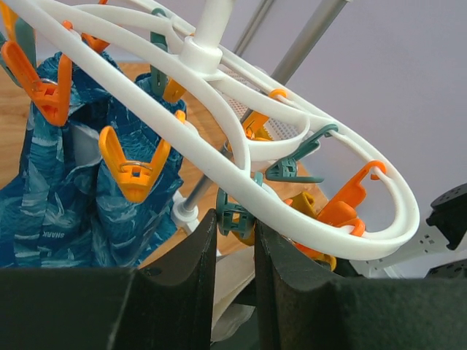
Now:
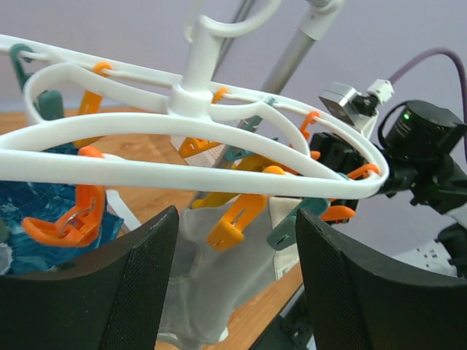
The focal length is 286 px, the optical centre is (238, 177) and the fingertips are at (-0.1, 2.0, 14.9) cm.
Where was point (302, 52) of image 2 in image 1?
[328, 17]
